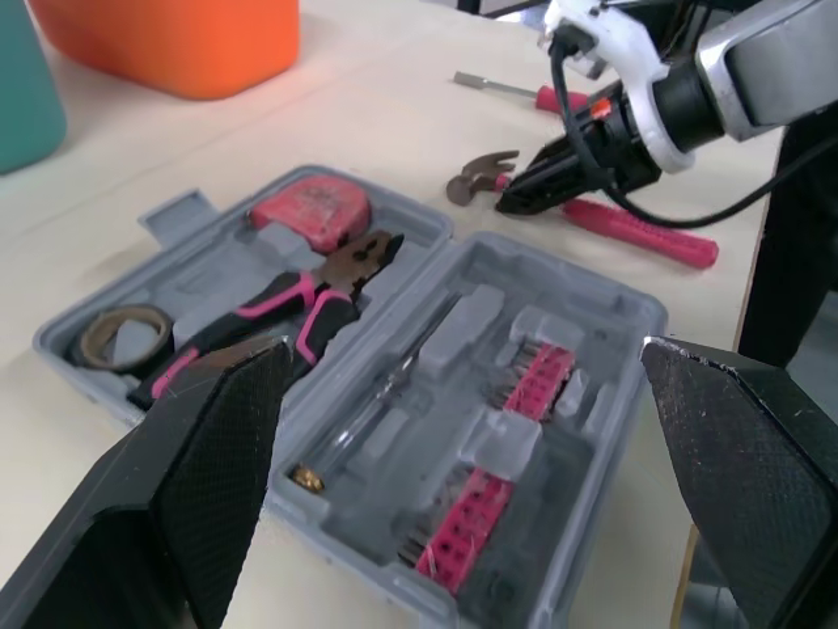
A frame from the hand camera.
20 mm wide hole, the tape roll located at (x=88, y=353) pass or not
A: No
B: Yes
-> A: No
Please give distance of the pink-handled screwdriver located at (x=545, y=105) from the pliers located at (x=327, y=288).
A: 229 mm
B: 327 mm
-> B: 327 mm
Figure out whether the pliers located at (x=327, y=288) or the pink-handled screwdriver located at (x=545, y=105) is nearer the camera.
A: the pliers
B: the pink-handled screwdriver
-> A: the pliers
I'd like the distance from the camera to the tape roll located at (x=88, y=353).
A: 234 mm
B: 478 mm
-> A: 234 mm
